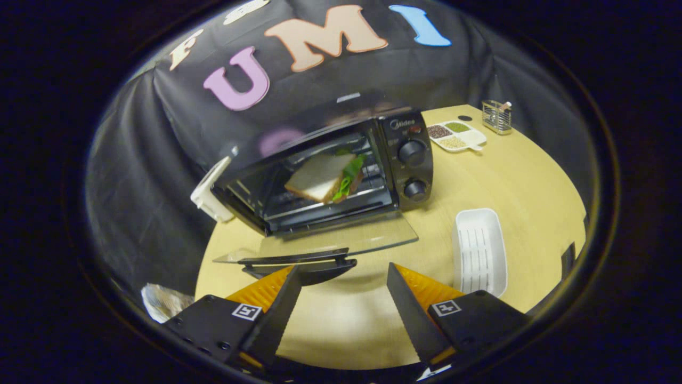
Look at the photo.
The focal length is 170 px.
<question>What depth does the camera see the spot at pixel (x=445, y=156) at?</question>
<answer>about 376 mm</answer>
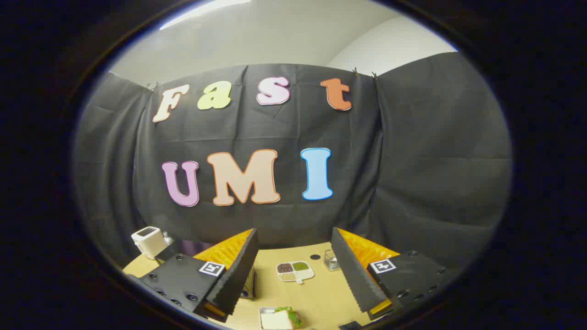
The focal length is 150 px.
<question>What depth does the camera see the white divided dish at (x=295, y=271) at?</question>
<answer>about 548 mm</answer>
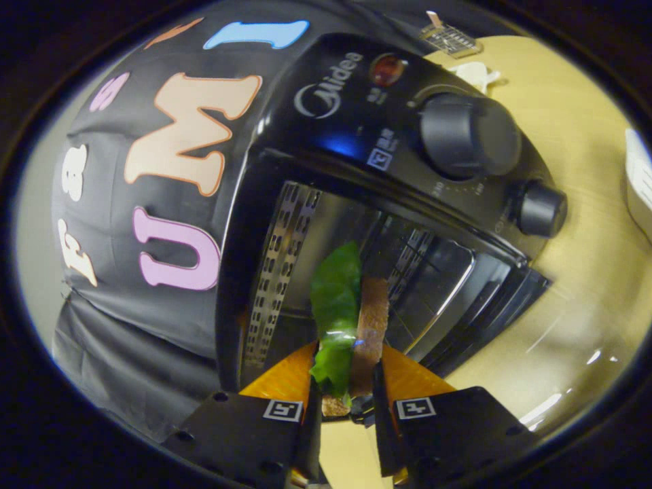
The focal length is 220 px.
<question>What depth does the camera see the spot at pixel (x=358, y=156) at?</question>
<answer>about 65 mm</answer>
